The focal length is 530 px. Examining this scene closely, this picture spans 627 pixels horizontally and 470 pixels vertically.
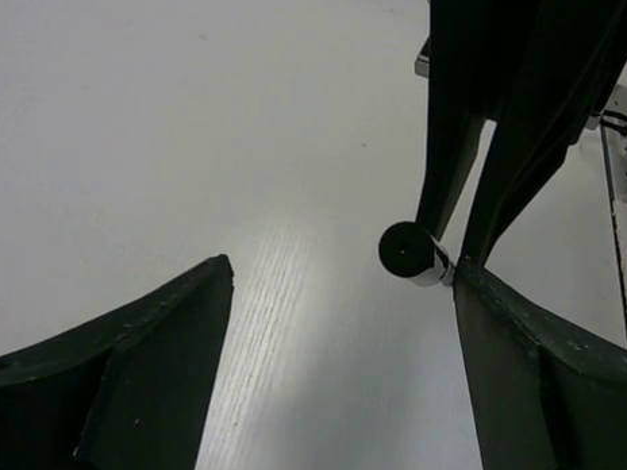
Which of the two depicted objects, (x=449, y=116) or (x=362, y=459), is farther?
(x=362, y=459)

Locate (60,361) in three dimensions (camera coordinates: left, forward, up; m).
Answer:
(0.037, 0.082, -0.018)

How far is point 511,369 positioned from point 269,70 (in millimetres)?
522

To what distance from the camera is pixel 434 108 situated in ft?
0.567

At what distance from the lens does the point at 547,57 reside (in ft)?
0.482

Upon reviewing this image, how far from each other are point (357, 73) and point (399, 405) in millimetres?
360

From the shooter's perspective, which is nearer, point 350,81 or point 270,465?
point 270,465

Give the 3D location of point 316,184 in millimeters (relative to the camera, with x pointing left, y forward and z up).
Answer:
(-4, 502, 48)

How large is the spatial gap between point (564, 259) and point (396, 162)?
0.193m

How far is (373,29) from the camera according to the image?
2.069ft

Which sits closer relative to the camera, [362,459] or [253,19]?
[362,459]

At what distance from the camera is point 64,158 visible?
1.549ft

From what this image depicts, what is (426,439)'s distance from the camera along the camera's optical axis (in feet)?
1.315

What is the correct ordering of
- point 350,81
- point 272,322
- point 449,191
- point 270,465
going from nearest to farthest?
point 449,191 < point 270,465 < point 272,322 < point 350,81

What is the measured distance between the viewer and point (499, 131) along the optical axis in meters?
0.165

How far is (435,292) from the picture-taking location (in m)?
0.463

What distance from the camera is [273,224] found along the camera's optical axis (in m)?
0.472

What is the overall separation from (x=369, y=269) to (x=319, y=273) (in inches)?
1.77

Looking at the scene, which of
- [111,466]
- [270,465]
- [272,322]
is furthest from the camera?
[272,322]

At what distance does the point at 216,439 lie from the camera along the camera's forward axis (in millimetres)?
381

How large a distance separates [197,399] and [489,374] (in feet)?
0.216

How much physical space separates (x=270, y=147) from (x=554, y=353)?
0.454 m

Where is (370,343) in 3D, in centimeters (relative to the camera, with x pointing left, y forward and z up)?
(-4.7, 43.1, -8.8)
